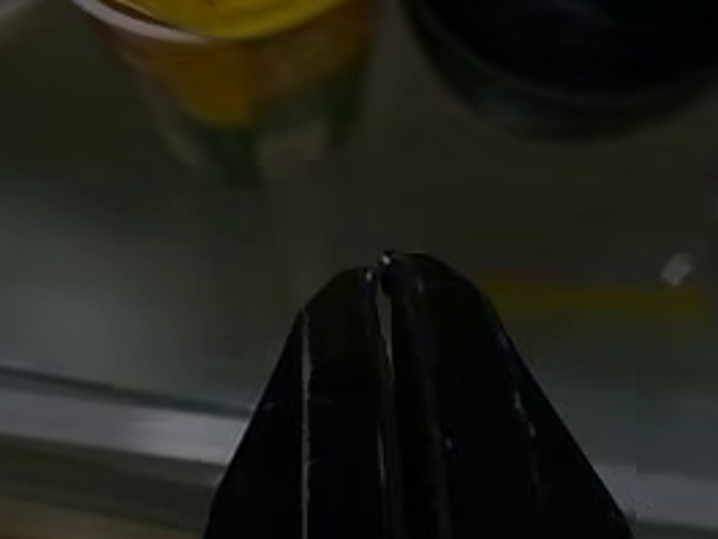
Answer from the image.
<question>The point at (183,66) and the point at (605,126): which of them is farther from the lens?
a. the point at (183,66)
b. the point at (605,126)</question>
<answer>b</answer>
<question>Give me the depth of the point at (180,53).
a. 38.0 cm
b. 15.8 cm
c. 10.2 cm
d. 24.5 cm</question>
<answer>d</answer>
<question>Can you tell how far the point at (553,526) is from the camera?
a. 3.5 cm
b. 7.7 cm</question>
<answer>b</answer>
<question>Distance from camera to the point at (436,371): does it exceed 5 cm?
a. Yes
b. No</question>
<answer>a</answer>
